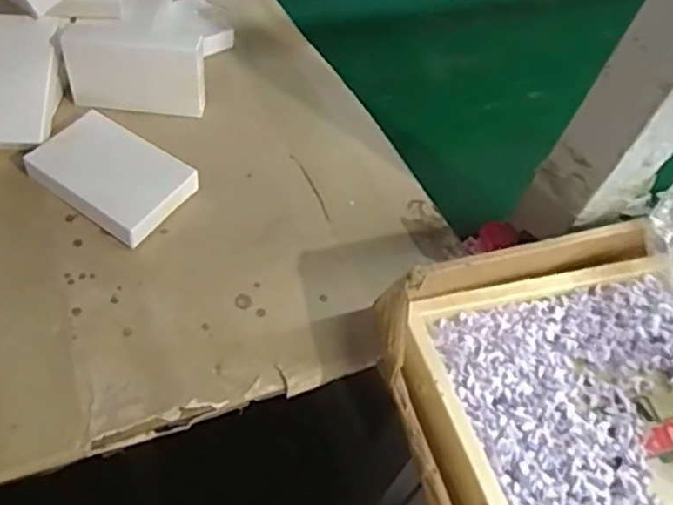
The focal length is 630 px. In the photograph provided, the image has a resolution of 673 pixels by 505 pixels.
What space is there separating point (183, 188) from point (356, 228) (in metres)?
0.130

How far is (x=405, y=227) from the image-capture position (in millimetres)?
474

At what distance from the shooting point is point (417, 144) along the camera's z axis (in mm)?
656

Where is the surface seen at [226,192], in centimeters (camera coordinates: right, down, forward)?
(-8.5, -4.6, 46.8)

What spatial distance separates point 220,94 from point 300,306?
21.8 cm

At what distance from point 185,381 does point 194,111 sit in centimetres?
23.0

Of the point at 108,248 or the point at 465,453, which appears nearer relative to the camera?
the point at 465,453

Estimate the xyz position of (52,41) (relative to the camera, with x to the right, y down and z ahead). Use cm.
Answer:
(-22.4, -16.5, 44.8)

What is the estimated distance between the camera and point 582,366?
1.367 ft

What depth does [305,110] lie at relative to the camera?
0.530m

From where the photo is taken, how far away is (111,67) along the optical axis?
1.519 feet

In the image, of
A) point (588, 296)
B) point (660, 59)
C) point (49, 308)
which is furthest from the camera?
point (588, 296)

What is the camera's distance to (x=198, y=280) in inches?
16.53

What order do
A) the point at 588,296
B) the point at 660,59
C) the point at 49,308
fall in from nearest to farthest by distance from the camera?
the point at 660,59
the point at 49,308
the point at 588,296

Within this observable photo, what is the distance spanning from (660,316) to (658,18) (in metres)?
0.195

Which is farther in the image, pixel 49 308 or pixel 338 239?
pixel 338 239

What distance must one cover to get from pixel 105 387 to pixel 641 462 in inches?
11.79

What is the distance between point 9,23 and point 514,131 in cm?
47.6

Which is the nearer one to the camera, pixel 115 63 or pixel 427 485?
pixel 427 485

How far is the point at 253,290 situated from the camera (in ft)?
1.390

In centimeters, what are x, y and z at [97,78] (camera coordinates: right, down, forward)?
(-19.3, -13.9, 46.8)

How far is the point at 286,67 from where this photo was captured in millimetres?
560

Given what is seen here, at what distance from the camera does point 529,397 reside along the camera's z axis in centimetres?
39.3
